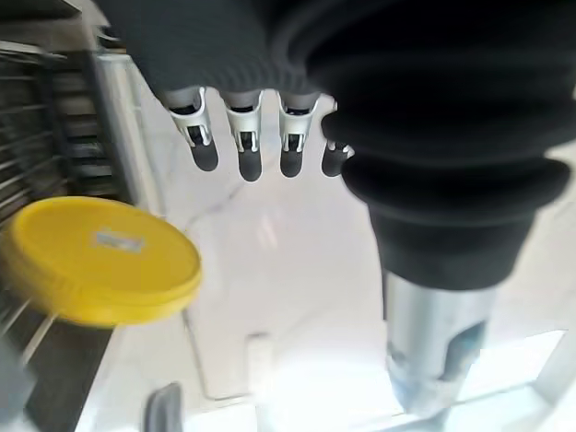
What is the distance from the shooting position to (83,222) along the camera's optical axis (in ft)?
0.974

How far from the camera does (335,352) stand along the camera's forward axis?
2.927 feet

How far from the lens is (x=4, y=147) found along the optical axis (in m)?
0.289

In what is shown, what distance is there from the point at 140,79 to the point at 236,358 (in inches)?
28.43

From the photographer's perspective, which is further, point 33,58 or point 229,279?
point 229,279

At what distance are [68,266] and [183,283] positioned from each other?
3.65 inches

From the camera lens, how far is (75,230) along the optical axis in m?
0.279

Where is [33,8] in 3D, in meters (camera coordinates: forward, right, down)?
(0.280, -0.245, -0.199)

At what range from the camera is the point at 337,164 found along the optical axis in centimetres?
15.6

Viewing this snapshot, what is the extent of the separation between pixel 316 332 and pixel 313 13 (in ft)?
2.881

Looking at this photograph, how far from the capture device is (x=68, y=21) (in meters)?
0.332

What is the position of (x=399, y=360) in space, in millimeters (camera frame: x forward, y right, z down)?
(66, 27, 35)

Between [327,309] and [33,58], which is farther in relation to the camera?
[327,309]

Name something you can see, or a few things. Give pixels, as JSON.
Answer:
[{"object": "yellow plate", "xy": [96, 262]}]

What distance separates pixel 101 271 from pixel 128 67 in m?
0.402

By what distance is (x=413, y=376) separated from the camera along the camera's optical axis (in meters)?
0.067

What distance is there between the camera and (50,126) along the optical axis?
367 millimetres

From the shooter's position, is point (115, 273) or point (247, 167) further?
point (115, 273)
